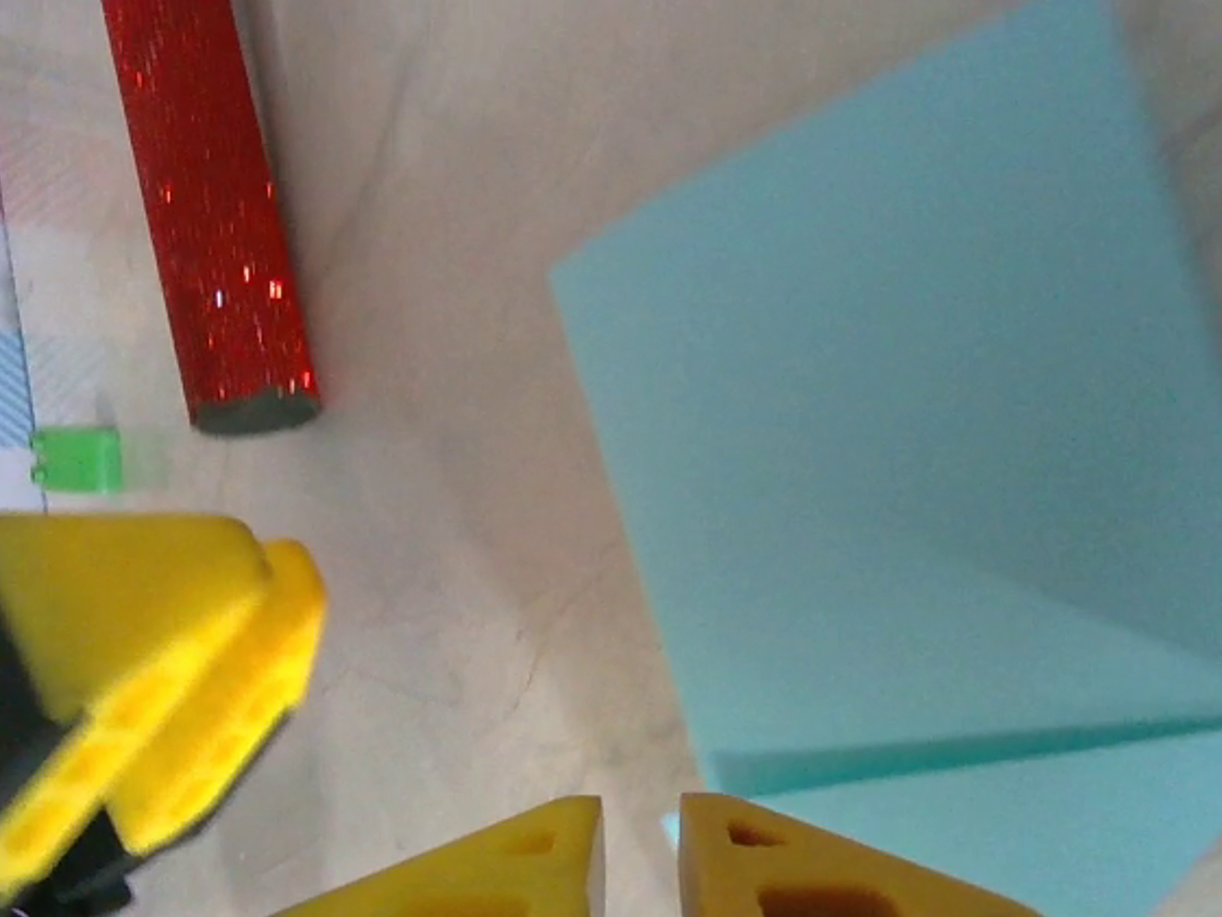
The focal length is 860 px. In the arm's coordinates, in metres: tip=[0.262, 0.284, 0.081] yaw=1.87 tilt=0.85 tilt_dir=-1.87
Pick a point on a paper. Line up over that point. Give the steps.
Paper: at (942, 430)
Spot straight below the gripper: (926, 717)
Error right in the picture ~ 0.004 m
Error up in the picture ~ 0.048 m
Picture right, in the arm's axes = (cos(yaw), sin(yaw)) = (cos(1.87), sin(1.87)) = (-0.295, 0.956)
Picture up, in the arm's axes = (-sin(yaw), cos(yaw)) = (-0.956, -0.295)
Move = error right * picture right + error up * picture up = 0.004 * (-0.295, 0.956) + 0.048 * (-0.956, -0.295) = (-0.047, -0.010) m
Goal = tip + move = (0.262, 0.284) + (-0.047, -0.010) = (0.215, 0.274) m
Distance to move = sqrt((-0.047)**2 + (-0.010)**2) = 0.048 m
Lined up to begin with (within 0.02 m)? 0.048 >= 0.02, so no
